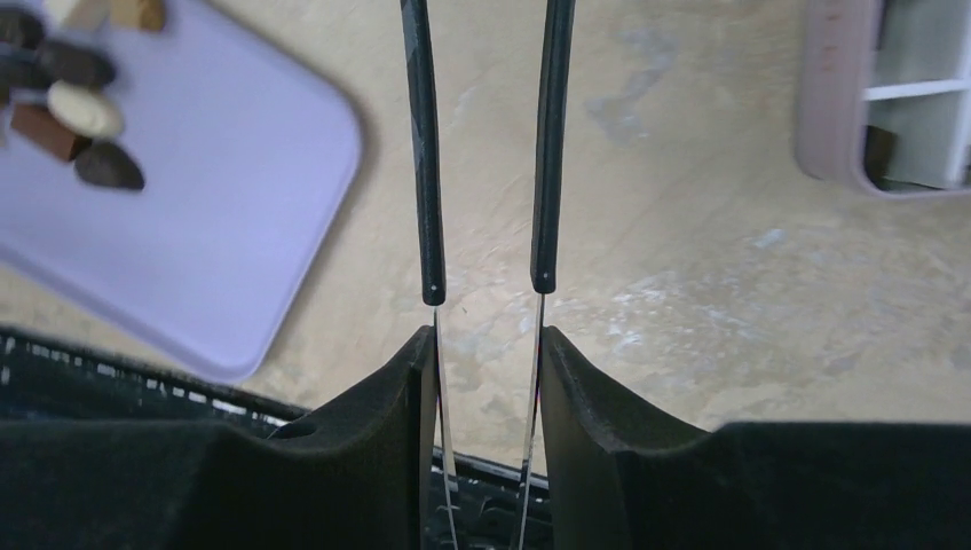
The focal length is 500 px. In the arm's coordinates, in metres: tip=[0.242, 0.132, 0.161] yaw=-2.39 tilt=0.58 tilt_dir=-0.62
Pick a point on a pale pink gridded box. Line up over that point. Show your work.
Pale pink gridded box: pixel (884, 88)
Going straight down, the gripper lands at: (526, 225)
Error right in the picture ≈ 0.152 m
Error up in the picture ≈ 0.072 m
Picture right, in the arm's axes = (cos(yaw), sin(yaw)) = (cos(-2.39), sin(-2.39)) = (-0.731, -0.683)
Picture up, in the arm's axes = (-sin(yaw), cos(yaw)) = (0.683, -0.731)
Move = error right × picture right + error up × picture up = 0.152 × (-0.731, -0.683) + 0.072 × (0.683, -0.731) = (-0.062, -0.156) m
Goal = tip + move = (0.242, 0.132) + (-0.062, -0.156) = (0.180, -0.024) m
Length of the move = √((-0.062)² + (-0.156)²) = 0.168 m
Already lined up (within 0.02 m)? 0.168 ≥ 0.02, so no
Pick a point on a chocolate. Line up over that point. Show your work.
Chocolate: pixel (105, 169)
Going straight down, the gripper lands at: (526, 225)
Error right in the picture ≈ -0.249 m
Error up in the picture ≈ 0.033 m
Picture right, in the arm's axes = (cos(yaw), sin(yaw)) = (cos(-2.39), sin(-2.39)) = (-0.731, -0.683)
Picture up, in the arm's axes = (-sin(yaw), cos(yaw)) = (0.683, -0.731)
Move = error right × picture right + error up × picture up = -0.249 × (-0.731, -0.683) + 0.033 × (0.683, -0.731) = (0.205, 0.146) m
Goal = tip + move = (0.242, 0.132) + (0.205, 0.146) = (0.447, 0.278) m
Length of the move = √(0.205² + 0.146²) = 0.252 m
Already lined up (within 0.02 m)? 0.252 ≥ 0.02, so no
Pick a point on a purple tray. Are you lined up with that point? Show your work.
Purple tray: pixel (180, 258)
Going straight down, the gripper lands at: (526, 225)
Error right in the picture ≈ -0.226 m
Error up in the picture ≈ -0.025 m
Picture right, in the arm's axes = (cos(yaw), sin(yaw)) = (cos(-2.39), sin(-2.39)) = (-0.731, -0.683)
Picture up, in the arm's axes = (-sin(yaw), cos(yaw)) = (0.683, -0.731)
Move = error right × picture right + error up × picture up = -0.226 × (-0.731, -0.683) + (-0.025) × (0.683, -0.731) = (0.148, 0.173) m
Goal = tip + move = (0.242, 0.132) + (0.148, 0.173) = (0.390, 0.305) m
Length of the move = √(0.148² + 0.173²) = 0.228 m
Lined up (within 0.02 m)? 0.228 ≥ 0.02, so no
